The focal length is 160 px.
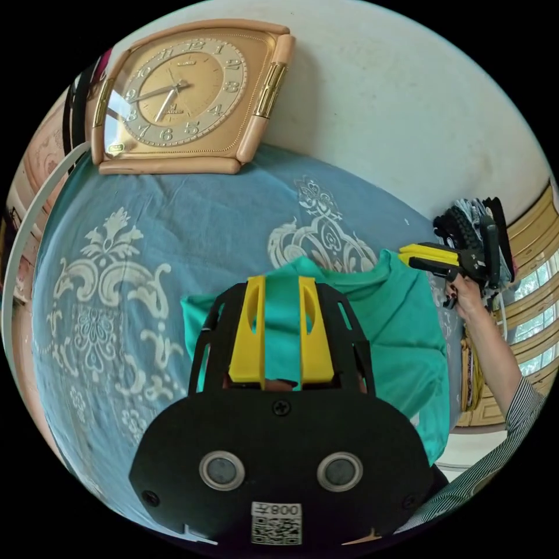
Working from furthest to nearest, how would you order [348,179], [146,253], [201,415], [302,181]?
[348,179], [302,181], [146,253], [201,415]

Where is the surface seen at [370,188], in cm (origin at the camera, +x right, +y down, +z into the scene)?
(34.5, -34.9, 51.1)

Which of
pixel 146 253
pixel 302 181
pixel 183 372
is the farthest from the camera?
pixel 302 181

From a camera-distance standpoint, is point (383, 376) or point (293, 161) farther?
point (293, 161)

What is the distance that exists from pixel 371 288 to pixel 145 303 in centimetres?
41.9

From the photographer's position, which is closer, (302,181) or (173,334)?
(173,334)

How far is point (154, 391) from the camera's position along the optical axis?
153 millimetres

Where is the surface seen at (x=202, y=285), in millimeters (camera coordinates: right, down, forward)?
(-115, 8, 230)

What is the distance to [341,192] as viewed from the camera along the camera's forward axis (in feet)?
1.412

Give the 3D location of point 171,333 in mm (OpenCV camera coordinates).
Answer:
(-152, 74, 191)

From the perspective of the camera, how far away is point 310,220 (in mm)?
345

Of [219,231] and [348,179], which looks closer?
[219,231]

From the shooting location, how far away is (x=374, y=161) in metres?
0.466

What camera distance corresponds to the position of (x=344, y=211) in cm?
39.6

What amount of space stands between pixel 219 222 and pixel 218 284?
0.382 feet

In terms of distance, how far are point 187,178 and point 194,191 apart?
5.3cm

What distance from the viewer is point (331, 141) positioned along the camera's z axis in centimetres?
41.7

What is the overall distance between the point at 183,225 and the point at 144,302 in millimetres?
145

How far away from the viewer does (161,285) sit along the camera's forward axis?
20.9cm

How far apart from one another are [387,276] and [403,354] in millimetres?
191

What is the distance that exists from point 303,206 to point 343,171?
316 millimetres

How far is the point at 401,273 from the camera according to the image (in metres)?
0.360

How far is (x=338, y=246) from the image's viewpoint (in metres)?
0.344
